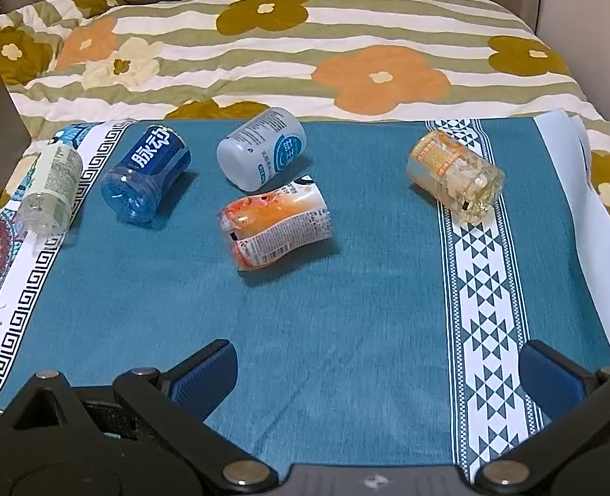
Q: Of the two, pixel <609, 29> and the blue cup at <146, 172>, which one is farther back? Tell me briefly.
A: That's pixel <609, 29>.
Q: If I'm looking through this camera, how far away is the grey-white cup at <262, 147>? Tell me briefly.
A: It's 41.1 centimeters away.
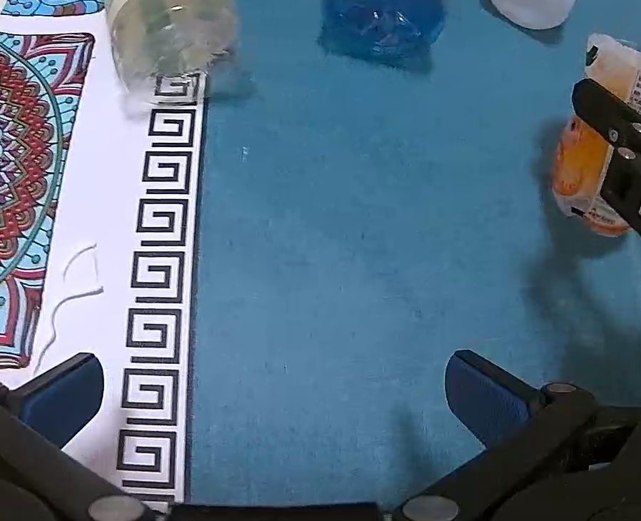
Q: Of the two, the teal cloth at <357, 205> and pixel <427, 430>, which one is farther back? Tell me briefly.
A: That's the teal cloth at <357, 205>.
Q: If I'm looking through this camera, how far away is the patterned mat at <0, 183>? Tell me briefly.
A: It's 21.0 centimeters away.
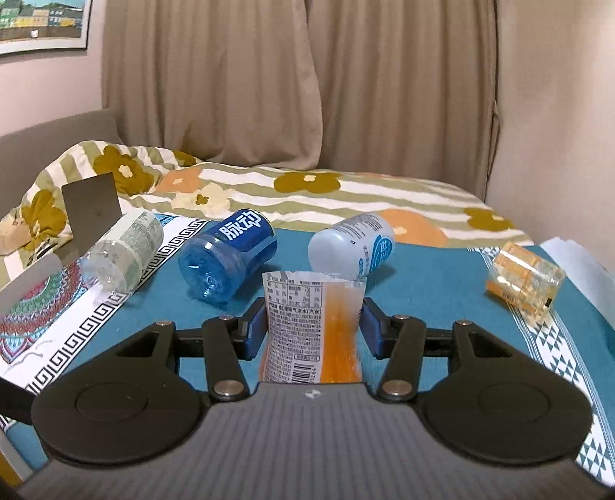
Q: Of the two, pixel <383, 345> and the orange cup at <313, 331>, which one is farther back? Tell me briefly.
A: That's the orange cup at <313, 331>.
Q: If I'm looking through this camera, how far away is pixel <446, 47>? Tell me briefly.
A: It's 106.0 centimeters away.
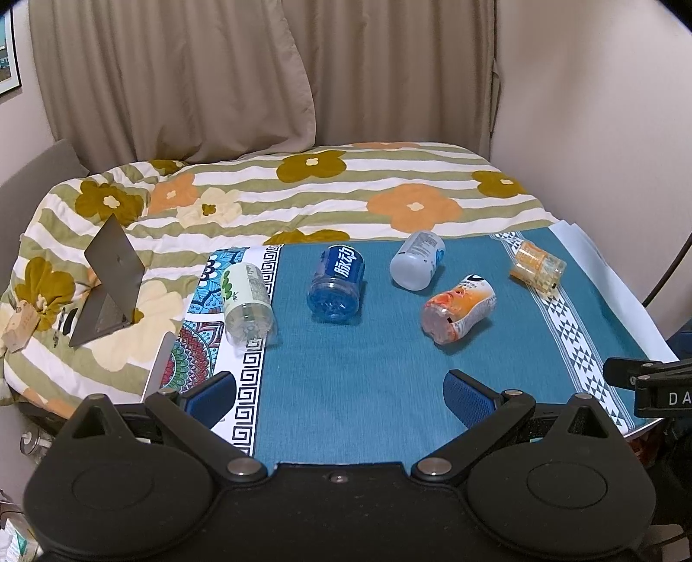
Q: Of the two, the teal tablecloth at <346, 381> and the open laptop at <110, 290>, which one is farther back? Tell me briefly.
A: That's the open laptop.
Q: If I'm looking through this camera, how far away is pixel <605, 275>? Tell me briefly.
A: It's 38.9 centimeters away.
